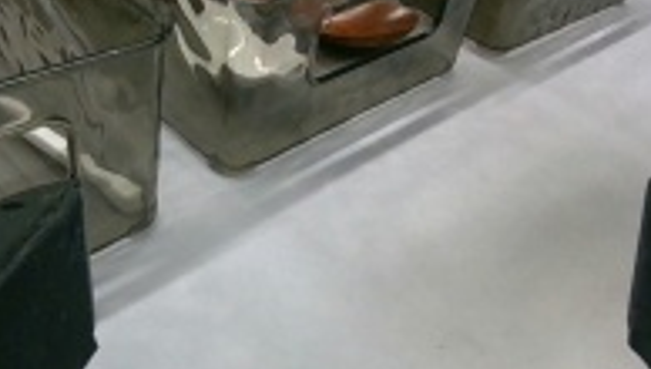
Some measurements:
> i need the depth for pixel (x=458, y=119)
Write numbers in words.
thirty-three centimetres
> How far away does pixel (x=414, y=290) sit from the point where this was shot? Write numbers in words.
twenty-five centimetres
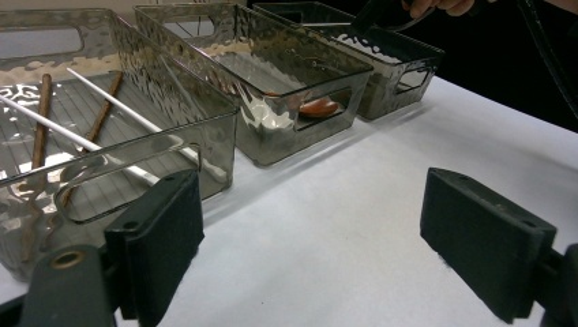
> i need the depth for pixel (x=201, y=57)
Write numbers in words.
twenty-eight centimetres
> How far away does pixel (x=315, y=134) sit from the point where this was shot? Write numbers in words.
thirty-one centimetres
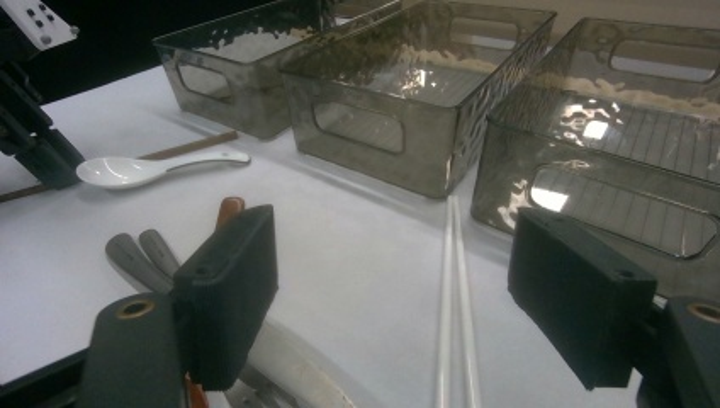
> i need the depth for pixel (x=333, y=347)
Write numbers in words.
nineteen centimetres
> How far away does pixel (x=219, y=191) sit from the point where this was shot? Write numbers in words.
thirty centimetres
